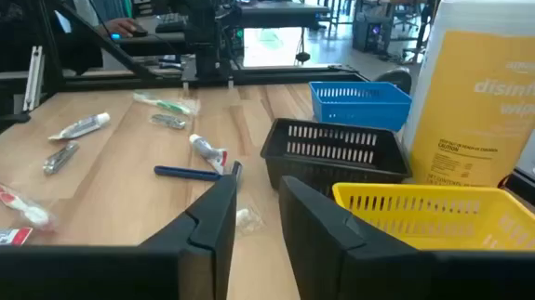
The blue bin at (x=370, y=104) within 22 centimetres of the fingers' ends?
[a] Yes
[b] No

b

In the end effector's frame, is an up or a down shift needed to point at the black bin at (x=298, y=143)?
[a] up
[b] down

b

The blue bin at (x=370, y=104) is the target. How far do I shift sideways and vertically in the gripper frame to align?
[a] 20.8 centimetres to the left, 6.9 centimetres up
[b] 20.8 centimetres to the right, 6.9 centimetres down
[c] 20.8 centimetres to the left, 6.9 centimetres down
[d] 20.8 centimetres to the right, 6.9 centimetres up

b

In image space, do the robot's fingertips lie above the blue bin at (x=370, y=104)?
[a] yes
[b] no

b

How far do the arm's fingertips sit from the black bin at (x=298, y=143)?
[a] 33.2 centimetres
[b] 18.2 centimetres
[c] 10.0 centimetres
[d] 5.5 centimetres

a

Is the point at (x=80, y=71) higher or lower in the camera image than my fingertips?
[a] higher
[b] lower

a

